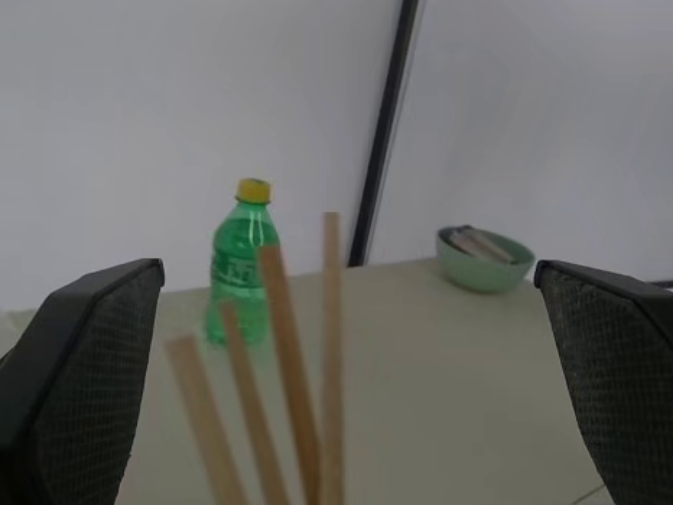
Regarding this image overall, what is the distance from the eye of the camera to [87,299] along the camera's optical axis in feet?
0.239

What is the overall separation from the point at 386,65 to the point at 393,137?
0.106m

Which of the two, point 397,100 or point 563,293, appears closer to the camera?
point 563,293

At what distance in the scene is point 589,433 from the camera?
0.294ft

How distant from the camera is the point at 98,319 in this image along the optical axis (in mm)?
72

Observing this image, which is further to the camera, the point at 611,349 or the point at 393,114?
the point at 393,114

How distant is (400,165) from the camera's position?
0.888 m

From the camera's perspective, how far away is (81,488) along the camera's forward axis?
0.220ft

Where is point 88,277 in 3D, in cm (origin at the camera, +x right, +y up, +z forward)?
(-3.7, -0.4, 8.3)

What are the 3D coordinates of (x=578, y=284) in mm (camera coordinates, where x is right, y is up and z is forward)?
(38, -5, 93)

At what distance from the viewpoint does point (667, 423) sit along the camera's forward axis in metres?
0.072

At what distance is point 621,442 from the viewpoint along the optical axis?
0.081 meters

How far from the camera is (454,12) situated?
2.681 ft

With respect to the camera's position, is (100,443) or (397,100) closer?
(100,443)

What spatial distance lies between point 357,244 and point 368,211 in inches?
2.30

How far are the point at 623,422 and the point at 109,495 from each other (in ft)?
0.230

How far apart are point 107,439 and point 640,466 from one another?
7.0 cm

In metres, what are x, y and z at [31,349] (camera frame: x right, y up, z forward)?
(-0.036, -0.011, 0.064)

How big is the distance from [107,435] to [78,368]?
1.3 centimetres

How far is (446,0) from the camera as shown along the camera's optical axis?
80.6 centimetres

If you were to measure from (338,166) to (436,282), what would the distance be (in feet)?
0.732
